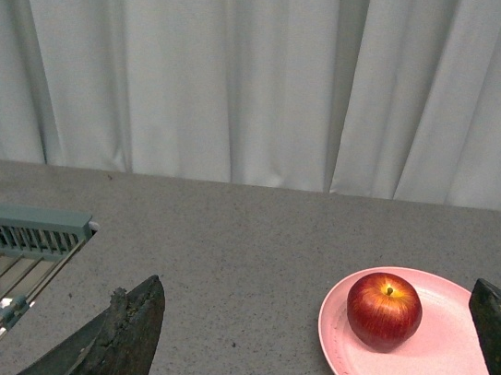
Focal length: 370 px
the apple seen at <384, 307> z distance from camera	38.2 centimeters
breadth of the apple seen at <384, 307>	7.7 centimeters
